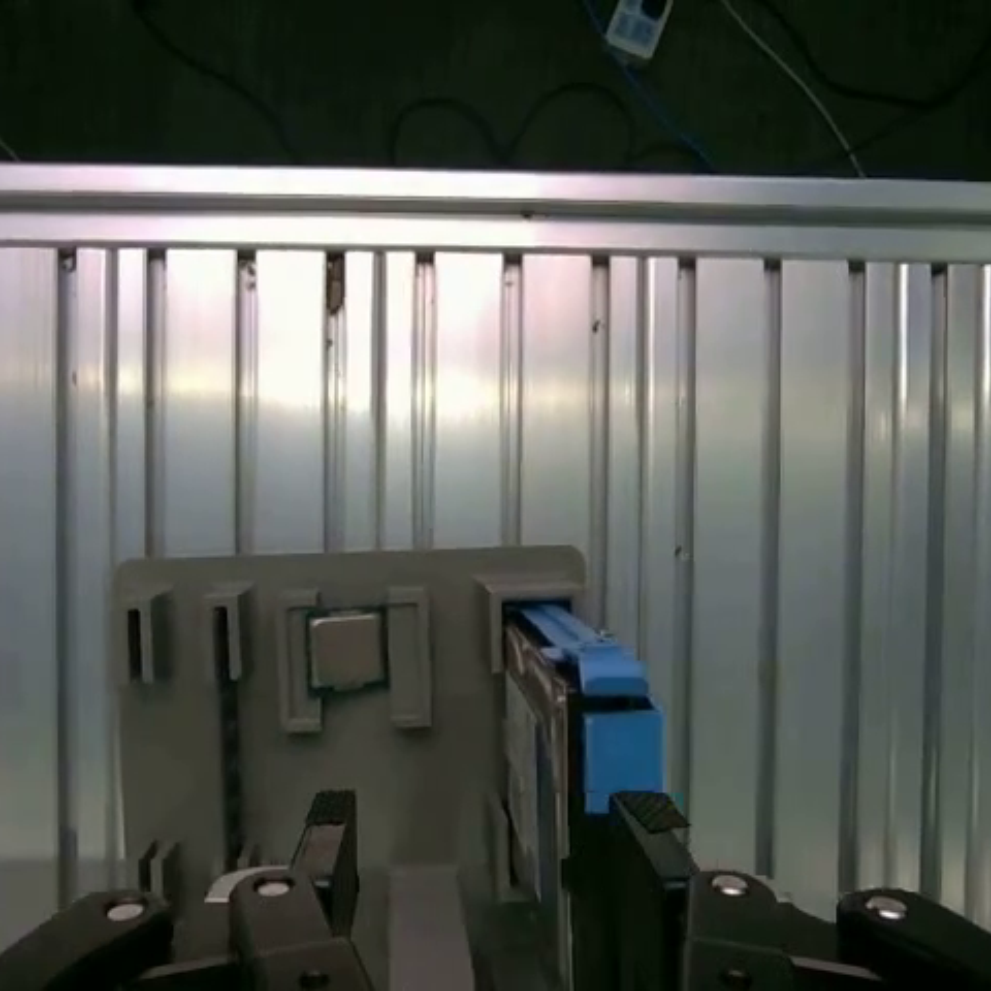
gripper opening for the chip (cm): 3.1
